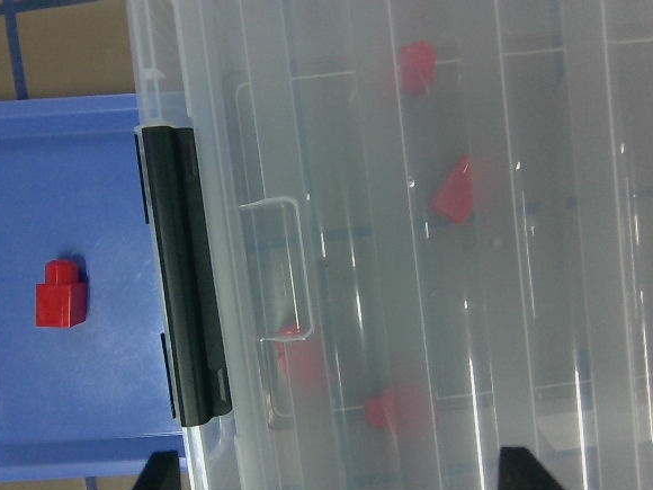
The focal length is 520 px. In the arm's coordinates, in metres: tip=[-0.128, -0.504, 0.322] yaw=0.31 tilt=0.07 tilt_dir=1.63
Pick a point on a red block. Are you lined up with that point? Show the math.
Red block: at (61, 297)
Where the gripper would land: (306, 318)
Offset right in the image: about -0.211 m
Offset up in the image: about 0.027 m
Image right, in the arm's axes = (cos(yaw), sin(yaw)) = (cos(0.31), sin(0.31)) = (0.952, 0.305)
Image up, in the arm's axes = (-sin(yaw), cos(yaw)) = (-0.305, 0.952)
Move = offset right * image right + offset up * image up = -0.211 * (0.952, 0.305) + 0.027 * (-0.305, 0.952) = (-0.209, -0.039) m
Goal = tip + move = (-0.128, -0.504) + (-0.209, -0.039) = (-0.337, -0.543) m
Length of the move = sqrt((-0.209)^2 + (-0.039)^2) = 0.213 m
Lined up (within 0.02 m)? 0.213 >= 0.02, so no
